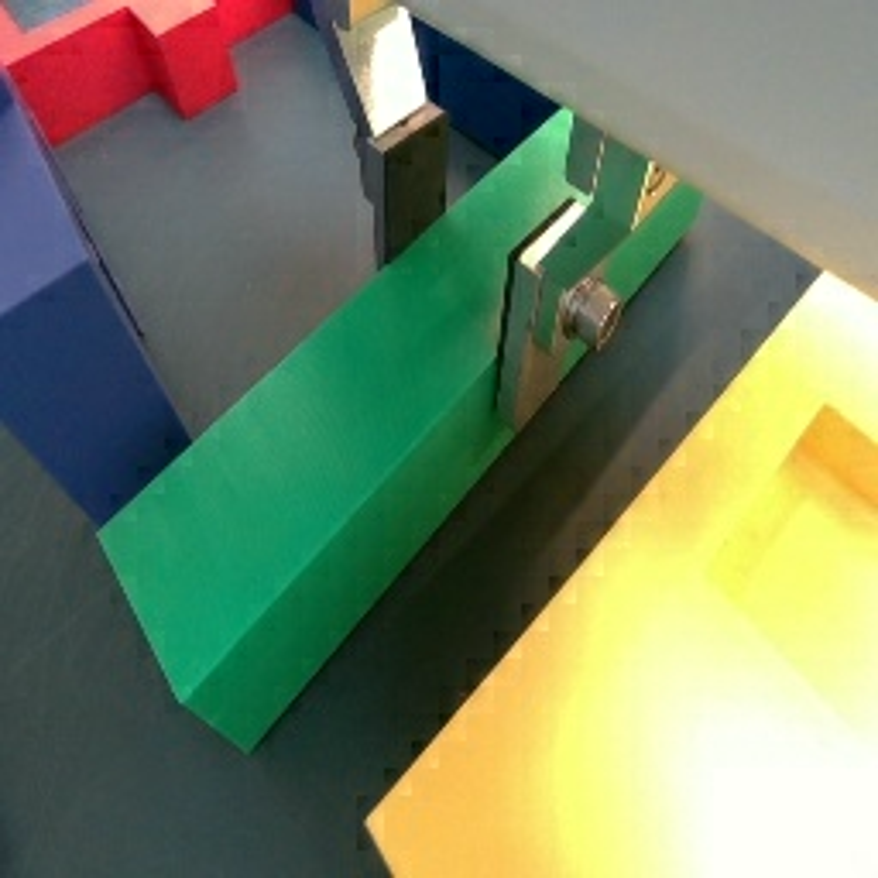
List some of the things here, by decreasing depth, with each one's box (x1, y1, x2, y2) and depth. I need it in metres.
- red block: [0, 0, 295, 144]; 0.247 m
- blue block: [295, 0, 559, 158]; 0.207 m
- blue block: [0, 75, 189, 525]; 0.123 m
- yellow block: [367, 274, 878, 878]; 0.079 m

